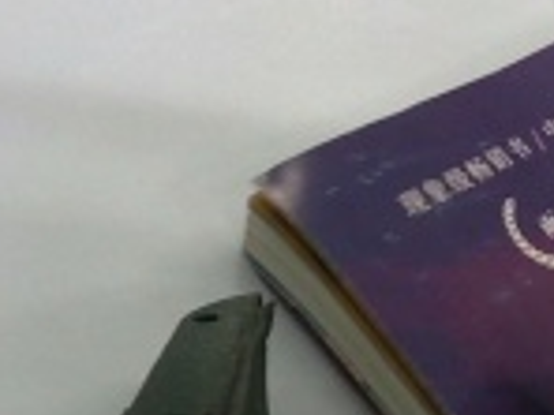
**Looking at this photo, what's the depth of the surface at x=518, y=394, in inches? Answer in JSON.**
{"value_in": 3.8}

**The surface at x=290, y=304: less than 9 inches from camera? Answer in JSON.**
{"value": true}

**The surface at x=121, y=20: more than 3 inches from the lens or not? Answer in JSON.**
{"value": true}

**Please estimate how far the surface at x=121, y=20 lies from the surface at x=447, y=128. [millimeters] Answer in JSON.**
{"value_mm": 65}

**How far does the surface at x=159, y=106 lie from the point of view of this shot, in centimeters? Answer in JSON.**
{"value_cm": 14.1}

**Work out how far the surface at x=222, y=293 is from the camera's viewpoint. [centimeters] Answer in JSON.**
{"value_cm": 12.3}

